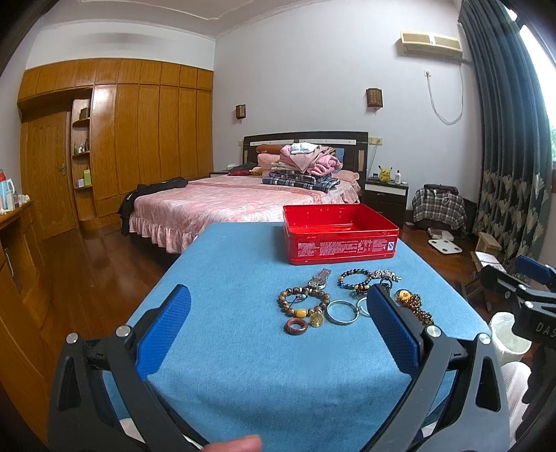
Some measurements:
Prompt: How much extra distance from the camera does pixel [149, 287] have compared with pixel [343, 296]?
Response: 3.0ft.

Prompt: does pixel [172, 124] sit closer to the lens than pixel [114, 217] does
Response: No.

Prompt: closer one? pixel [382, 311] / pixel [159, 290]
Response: Pixel [382, 311].

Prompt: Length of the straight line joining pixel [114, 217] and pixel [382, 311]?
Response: 11.1ft.

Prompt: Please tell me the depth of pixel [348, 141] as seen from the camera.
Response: 7.9ft.

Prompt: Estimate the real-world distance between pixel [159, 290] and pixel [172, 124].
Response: 11.5ft.

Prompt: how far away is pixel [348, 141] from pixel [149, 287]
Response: 8.4ft.

